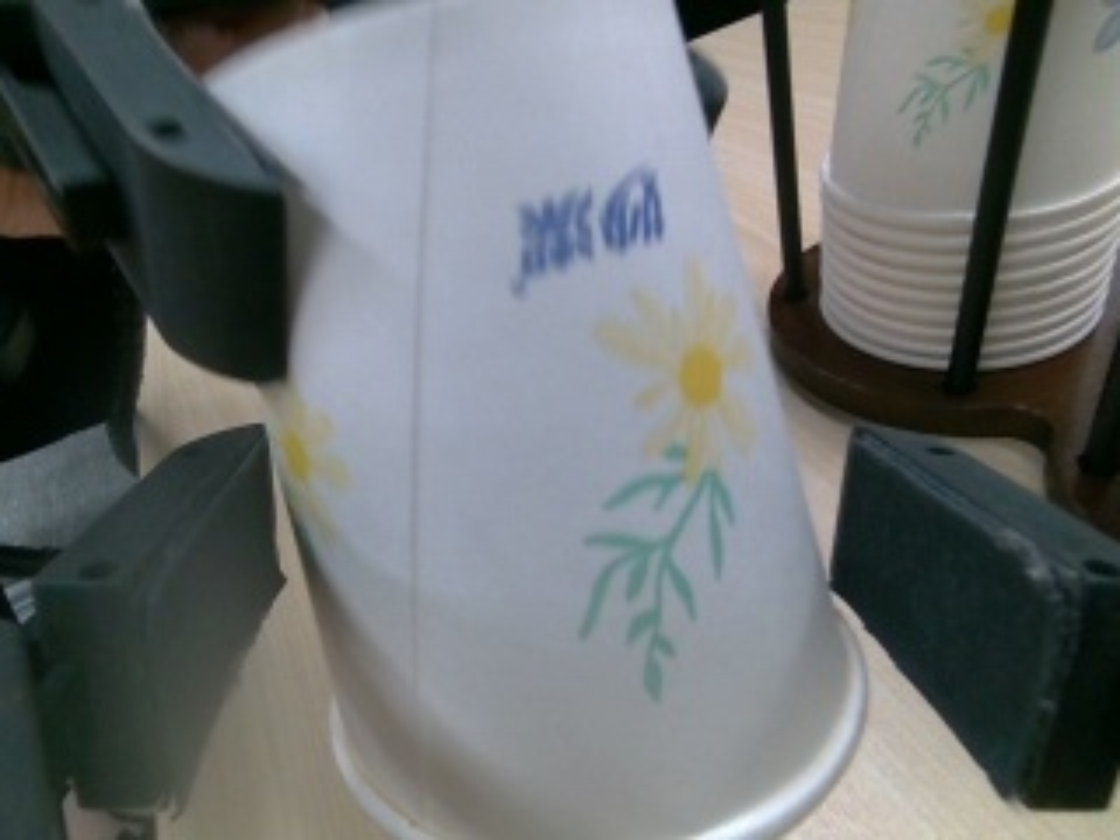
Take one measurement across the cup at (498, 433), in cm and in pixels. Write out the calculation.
Physical span ≈ 5.1 cm
Endpoints: (280, 479), (770, 377)
Span in the image = √((770 - 280)² + (479 - 377)²) = 501 px
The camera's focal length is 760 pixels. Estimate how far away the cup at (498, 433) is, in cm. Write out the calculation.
Depth = focal length · physical span / span in the image = 760 · 5.1 / 501 = 7.7 cm
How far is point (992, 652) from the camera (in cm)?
6.9
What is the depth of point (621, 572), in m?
0.071
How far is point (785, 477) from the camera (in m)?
0.080
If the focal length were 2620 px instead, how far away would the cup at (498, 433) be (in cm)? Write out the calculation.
Depth = focal length · physical span / span in the image = 2620 · 5.1 / 501 = 26.7 cm
